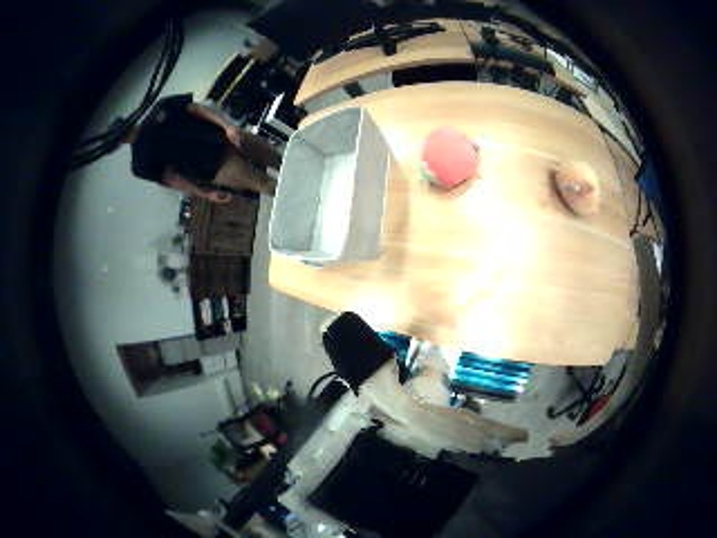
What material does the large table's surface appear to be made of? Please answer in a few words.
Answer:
Light-coloured wood
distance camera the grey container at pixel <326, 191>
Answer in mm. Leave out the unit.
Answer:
501
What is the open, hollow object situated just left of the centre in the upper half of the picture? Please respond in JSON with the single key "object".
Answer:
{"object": "grey box"}
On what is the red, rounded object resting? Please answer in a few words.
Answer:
On the table
